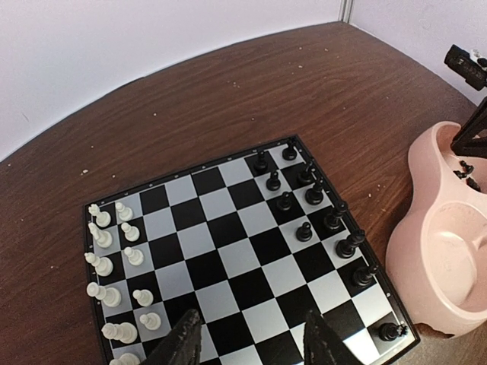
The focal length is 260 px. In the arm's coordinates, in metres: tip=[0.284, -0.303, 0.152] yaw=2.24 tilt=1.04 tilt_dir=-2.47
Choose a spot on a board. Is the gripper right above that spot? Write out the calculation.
Board: at (225, 256)
Spot straight below the gripper: (255, 336)
Gap right in the picture: about -0.028 m
Gap up in the picture: about 0.073 m
Picture right, in the arm's axes = (cos(yaw), sin(yaw)) = (cos(2.24), sin(2.24)) = (-0.620, 0.784)
Picture up, in the arm's axes = (-sin(yaw), cos(yaw)) = (-0.784, -0.620)
Move = gap right * picture right + gap up * picture up = -0.028 * (-0.620, 0.784) + 0.073 * (-0.784, -0.620) = (-0.040, -0.067) m
Goal = tip + move = (0.284, -0.303) + (-0.040, -0.067) = (0.244, -0.370) m
Length of the move = sqrt((-0.040)^2 + (-0.067)^2) = 0.078 m
Lined up (within 0.02 m)? 0.078 >= 0.02, so no
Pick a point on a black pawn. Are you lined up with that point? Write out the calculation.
Black pawn: at (313, 195)
Spot straight below the gripper: (255, 336)
Gap right in the picture: about 0.061 m
Gap up in the picture: about 0.134 m
Picture right, in the arm's axes = (cos(yaw), sin(yaw)) = (cos(2.24), sin(2.24)) = (-0.620, 0.784)
Picture up, in the arm's axes = (-sin(yaw), cos(yaw)) = (-0.784, -0.620)
Move = gap right * picture right + gap up * picture up = 0.061 * (-0.620, 0.784) + 0.134 * (-0.784, -0.620) = (-0.143, -0.035) m
Goal = tip + move = (0.284, -0.303) + (-0.143, -0.035) = (0.141, -0.338) m
Length of the move = sqrt((-0.143)^2 + (-0.035)^2) = 0.147 m
Lined up (within 0.02 m)? 0.147 >= 0.02, so no
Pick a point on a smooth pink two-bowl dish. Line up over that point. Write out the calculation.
Smooth pink two-bowl dish: at (437, 250)
Spot straight below the gripper: (255, 336)
Gap right in the picture: about 0.208 m
Gap up in the picture: about 0.069 m
Picture right, in the arm's axes = (cos(yaw), sin(yaw)) = (cos(2.24), sin(2.24)) = (-0.620, 0.784)
Picture up, in the arm's axes = (-sin(yaw), cos(yaw)) = (-0.784, -0.620)
Move = gap right * picture right + gap up * picture up = 0.208 * (-0.620, 0.784) + 0.069 * (-0.784, -0.620) = (-0.183, 0.120) m
Goal = tip + move = (0.284, -0.303) + (-0.183, 0.120) = (0.101, -0.183) m
Length of the move = sqrt((-0.183)^2 + 0.120^2) = 0.219 m
Lined up to begin with (within 0.02 m)? 0.219 >= 0.02, so no
